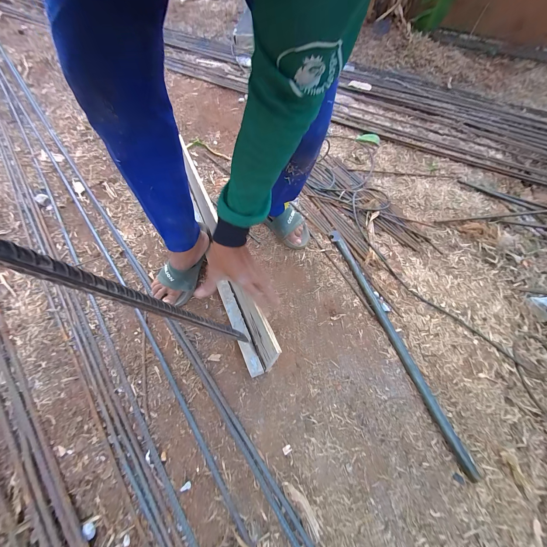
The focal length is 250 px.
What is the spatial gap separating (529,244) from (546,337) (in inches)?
15.27

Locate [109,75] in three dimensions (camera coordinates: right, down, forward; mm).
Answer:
(-231, -280, 353)

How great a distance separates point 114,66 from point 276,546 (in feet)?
2.918

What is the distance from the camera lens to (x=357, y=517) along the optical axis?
0.537m

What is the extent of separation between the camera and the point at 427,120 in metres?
1.282

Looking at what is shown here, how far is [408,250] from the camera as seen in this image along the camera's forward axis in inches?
35.19

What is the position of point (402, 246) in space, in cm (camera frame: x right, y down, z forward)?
(46.4, -9.9, 90.2)

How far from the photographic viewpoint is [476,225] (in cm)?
94.3

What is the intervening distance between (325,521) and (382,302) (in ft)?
1.820

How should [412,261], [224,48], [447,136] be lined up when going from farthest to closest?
[224,48]
[447,136]
[412,261]

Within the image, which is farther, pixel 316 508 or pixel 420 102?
pixel 420 102

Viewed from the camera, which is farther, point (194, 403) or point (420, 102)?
point (420, 102)

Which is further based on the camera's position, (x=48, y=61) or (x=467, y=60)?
(x=467, y=60)

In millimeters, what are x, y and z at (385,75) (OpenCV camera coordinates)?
(674, -1189, 1505)

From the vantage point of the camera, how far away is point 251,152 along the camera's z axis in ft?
1.144

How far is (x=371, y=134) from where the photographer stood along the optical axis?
3.907 feet

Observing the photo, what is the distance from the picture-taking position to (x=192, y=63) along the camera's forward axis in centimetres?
141.9

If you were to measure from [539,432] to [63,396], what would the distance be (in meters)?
1.193

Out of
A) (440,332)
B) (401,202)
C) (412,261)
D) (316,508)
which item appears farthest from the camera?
(401,202)

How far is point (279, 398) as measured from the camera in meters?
0.636

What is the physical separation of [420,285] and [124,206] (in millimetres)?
1072

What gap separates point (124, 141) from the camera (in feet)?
1.396

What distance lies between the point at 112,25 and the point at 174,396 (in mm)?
698
